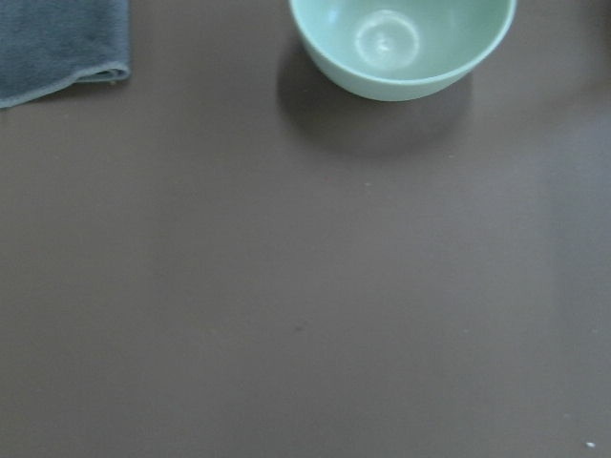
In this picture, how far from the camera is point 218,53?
Looks like 12.5 inches.

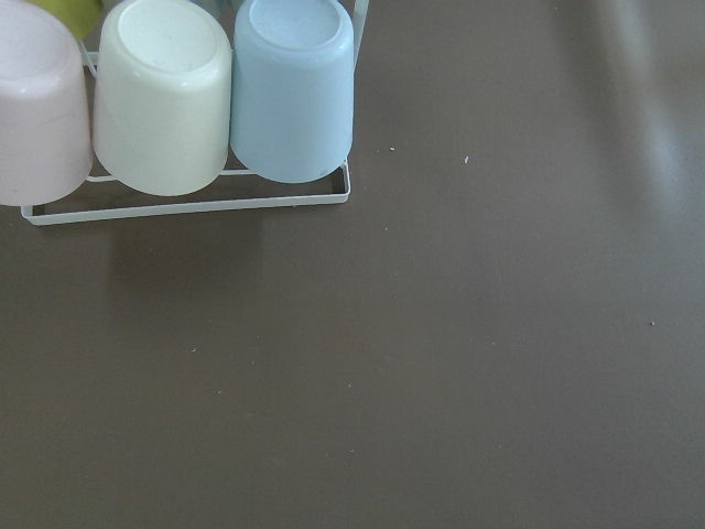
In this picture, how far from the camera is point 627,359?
Looks like 15.7 inches.

